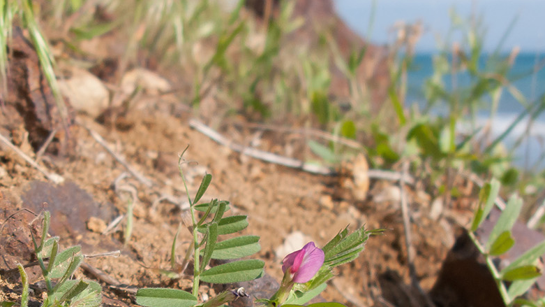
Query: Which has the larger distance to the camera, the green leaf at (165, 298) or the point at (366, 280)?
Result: Comparing the point at (366, 280) and the green leaf at (165, 298), the more distant object is the point at (366, 280).
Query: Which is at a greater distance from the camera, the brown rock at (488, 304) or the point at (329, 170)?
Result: Between the brown rock at (488, 304) and the point at (329, 170), the object deeper in the scene is the point at (329, 170).
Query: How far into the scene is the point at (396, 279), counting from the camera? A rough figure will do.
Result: As far as I can tell, the point at (396, 279) is 295 mm from the camera.
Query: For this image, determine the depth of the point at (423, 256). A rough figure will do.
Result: The point at (423, 256) lies at roughly 308 mm from the camera.
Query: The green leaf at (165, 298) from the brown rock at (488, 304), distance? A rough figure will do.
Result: In the real scene, the green leaf at (165, 298) and the brown rock at (488, 304) are separated by 138 mm, point to point.
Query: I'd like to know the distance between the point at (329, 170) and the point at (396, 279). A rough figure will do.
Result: The point at (329, 170) and the point at (396, 279) sit about 79 mm from each other.
